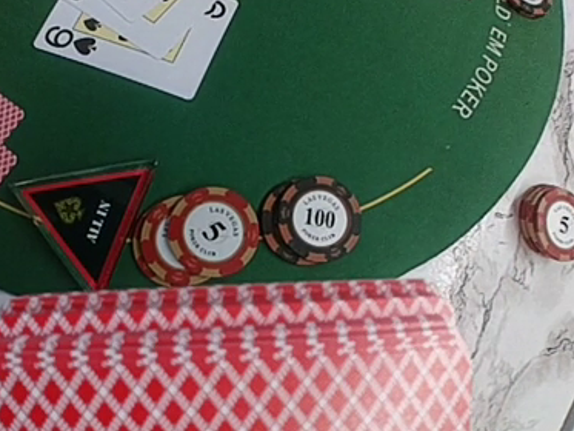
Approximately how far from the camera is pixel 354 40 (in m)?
0.265

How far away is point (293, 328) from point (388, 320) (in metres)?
0.013

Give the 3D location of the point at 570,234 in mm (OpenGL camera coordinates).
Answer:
(155, -6, -257)

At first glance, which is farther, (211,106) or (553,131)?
(553,131)

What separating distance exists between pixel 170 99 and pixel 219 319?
197mm

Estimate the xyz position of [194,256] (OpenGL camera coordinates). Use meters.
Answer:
(-0.040, -0.017, -0.221)

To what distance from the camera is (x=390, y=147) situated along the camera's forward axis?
25.8 centimetres

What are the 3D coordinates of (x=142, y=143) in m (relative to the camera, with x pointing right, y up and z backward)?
(-0.067, 0.034, -0.234)

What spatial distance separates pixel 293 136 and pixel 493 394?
170 mm

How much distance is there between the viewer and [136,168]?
0.228m

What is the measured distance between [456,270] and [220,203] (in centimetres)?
12.4

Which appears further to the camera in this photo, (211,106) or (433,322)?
(211,106)

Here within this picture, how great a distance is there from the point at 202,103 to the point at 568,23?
0.825ft

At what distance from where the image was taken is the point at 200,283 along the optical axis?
0.226 metres

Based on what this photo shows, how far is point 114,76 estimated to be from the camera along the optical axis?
0.777 feet

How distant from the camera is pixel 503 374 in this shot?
25.4cm

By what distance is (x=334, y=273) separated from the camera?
242mm

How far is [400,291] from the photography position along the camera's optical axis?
0.070m

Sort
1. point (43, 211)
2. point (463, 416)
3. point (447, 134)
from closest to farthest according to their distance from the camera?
point (463, 416) < point (43, 211) < point (447, 134)

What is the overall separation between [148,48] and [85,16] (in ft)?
0.128

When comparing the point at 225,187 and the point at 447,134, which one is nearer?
the point at 225,187

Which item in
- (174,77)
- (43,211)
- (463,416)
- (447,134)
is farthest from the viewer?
(447,134)

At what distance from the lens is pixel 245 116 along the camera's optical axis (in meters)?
0.246
